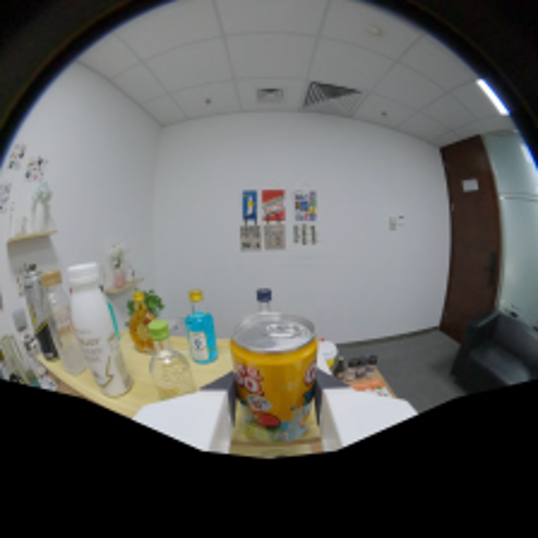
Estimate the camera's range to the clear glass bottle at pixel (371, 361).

616mm

